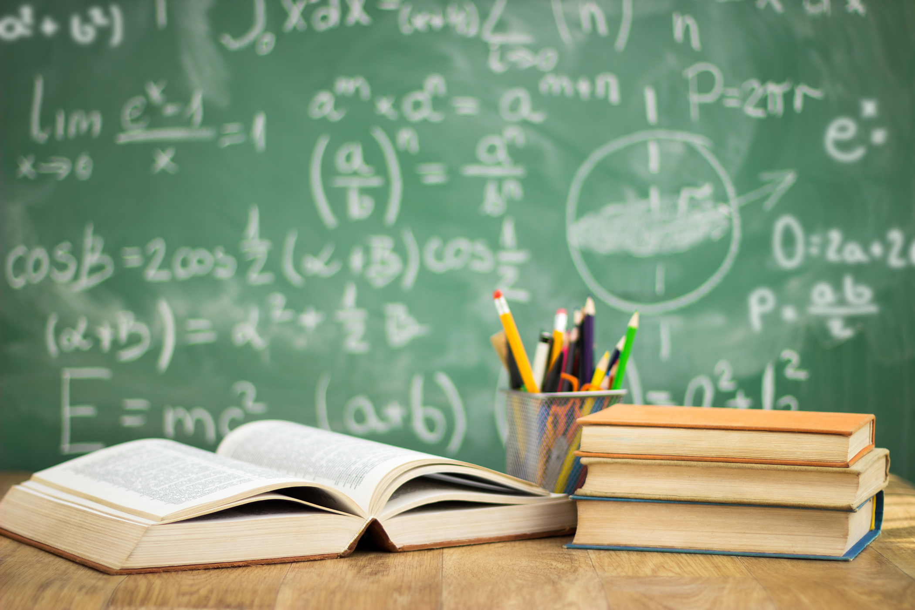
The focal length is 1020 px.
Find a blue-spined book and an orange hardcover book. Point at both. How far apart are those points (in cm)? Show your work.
Blue-spined book: pixel (711, 530), depth ≈ 70.7 cm
Orange hardcover book: pixel (726, 435), depth ≈ 69.8 cm
Gap in the image plane ≈ 6.8 cm
Depth gap = 70.7 − 69.8 = 0.9 cm
Total distance = √(gap in the image plane² + depth gap²) = √(6.8² + 0.9²) = 6.9 cm
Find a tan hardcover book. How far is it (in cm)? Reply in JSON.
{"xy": [737, 482], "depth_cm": 69.8}
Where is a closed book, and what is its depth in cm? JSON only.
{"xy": [727, 527], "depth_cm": 70.6}
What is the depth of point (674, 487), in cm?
70.6
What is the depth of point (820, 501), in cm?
68.5
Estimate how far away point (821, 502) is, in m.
0.69
